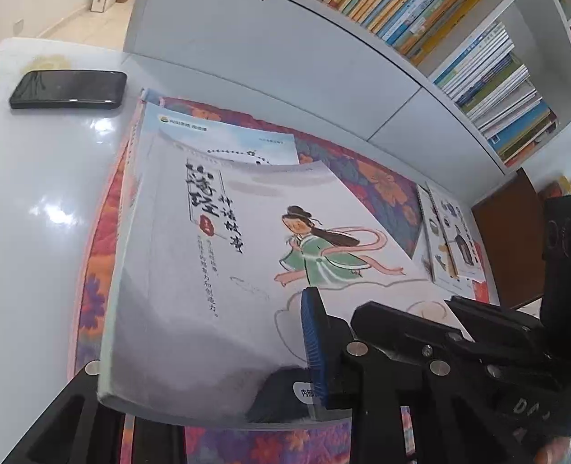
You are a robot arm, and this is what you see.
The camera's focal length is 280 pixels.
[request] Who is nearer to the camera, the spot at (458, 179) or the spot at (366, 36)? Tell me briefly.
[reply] The spot at (366, 36) sits closer.
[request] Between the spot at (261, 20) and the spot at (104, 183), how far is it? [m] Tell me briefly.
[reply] Best guess: 0.308 metres.
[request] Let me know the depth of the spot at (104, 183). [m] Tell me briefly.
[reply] Depth: 0.218 metres.
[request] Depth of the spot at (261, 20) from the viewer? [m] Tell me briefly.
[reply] Roughly 0.312 metres from the viewpoint.
